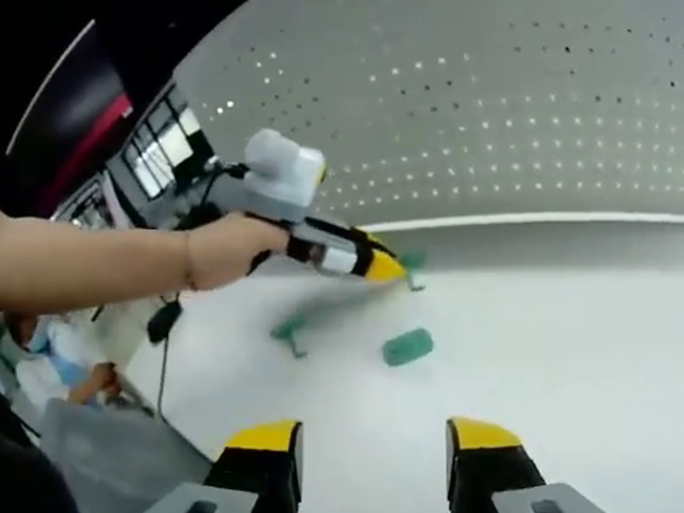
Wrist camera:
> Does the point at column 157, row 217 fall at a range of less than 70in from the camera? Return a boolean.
false
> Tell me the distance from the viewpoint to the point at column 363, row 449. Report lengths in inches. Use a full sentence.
The point at column 363, row 449 sits 7.5in from the camera.
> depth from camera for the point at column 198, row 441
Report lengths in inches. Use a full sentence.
In this image, the depth of the point at column 198, row 441 is roughly 10.0in.
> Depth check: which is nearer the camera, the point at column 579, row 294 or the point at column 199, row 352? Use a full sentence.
Comparing the point at column 579, row 294 and the point at column 199, row 352, the smaller distance from the camera belongs to the point at column 579, row 294.
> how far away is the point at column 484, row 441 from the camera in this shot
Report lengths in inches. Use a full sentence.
Relative to the camera, the point at column 484, row 441 sits at a depth of 2.7in.
